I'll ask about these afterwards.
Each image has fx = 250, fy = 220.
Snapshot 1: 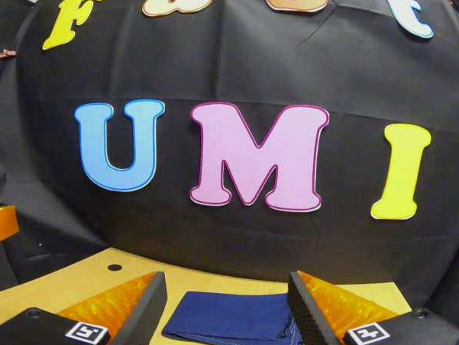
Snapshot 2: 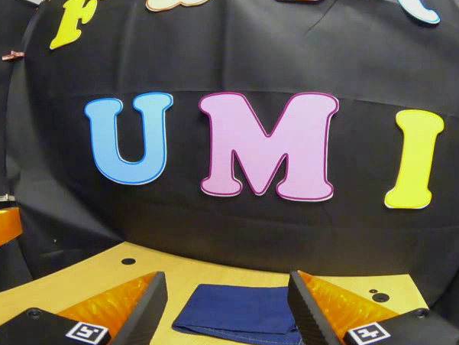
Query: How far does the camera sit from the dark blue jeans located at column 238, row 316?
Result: 499 mm.
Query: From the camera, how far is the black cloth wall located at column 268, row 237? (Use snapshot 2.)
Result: 686 mm.
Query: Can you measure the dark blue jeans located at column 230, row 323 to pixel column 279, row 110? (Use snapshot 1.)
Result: 624 mm.
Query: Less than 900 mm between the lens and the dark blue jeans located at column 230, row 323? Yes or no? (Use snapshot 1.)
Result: Yes.
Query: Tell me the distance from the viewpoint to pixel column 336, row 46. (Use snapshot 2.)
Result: 543 mm.
